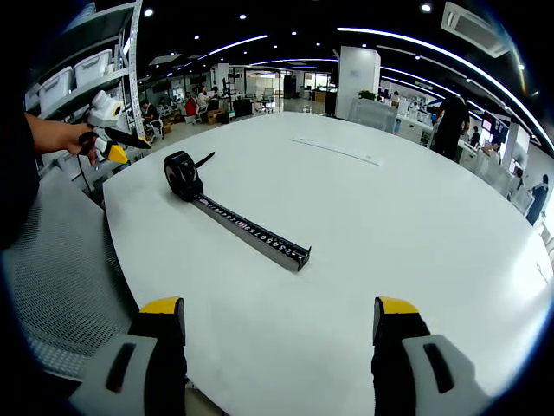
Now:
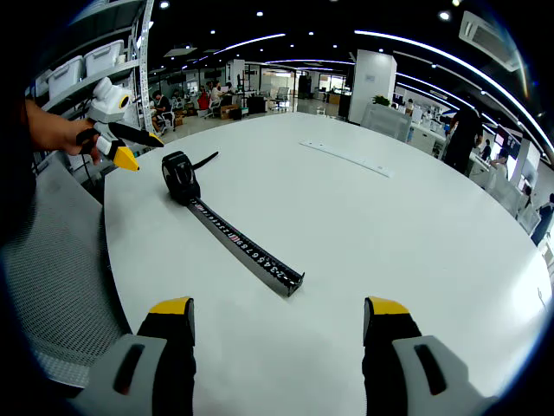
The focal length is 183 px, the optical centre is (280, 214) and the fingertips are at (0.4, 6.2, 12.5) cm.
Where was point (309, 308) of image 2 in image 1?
[316, 289]
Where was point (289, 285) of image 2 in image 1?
[298, 260]
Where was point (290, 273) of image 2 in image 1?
[297, 249]
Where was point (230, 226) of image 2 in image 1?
[236, 215]
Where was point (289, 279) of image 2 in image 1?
[297, 255]
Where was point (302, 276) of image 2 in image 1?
[308, 251]
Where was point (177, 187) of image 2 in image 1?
[181, 184]
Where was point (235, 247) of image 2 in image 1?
[244, 233]
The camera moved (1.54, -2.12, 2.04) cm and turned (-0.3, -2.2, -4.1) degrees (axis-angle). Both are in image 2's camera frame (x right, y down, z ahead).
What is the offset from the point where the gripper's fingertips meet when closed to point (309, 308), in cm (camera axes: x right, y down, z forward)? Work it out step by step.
In image 1: (316, 289)
Lens distortion: too large to triangulate
Estimated depth ≈ 17.4 cm
Right of the camera ≈ 3.1 cm
Down from the camera ≈ 9.9 cm
Offset = (right, down, depth) - fingertips = (3.1, 9.9, 17.4) - (0.4, 6.2, 12.5) = (2.7, 3.7, 4.9) cm
Between the fingers? no
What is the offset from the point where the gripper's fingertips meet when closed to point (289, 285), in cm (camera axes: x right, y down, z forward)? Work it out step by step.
In image 1: (298, 260)
Lens distortion: too large to triangulate
Estimated depth ≈ 18.0 cm
Right of the camera ≈ 1.0 cm
Down from the camera ≈ 7.4 cm
Offset = (right, down, depth) - fingertips = (1.0, 7.4, 18.0) - (0.4, 6.2, 12.5) = (0.6, 1.2, 5.5) cm
Between the fingers? no
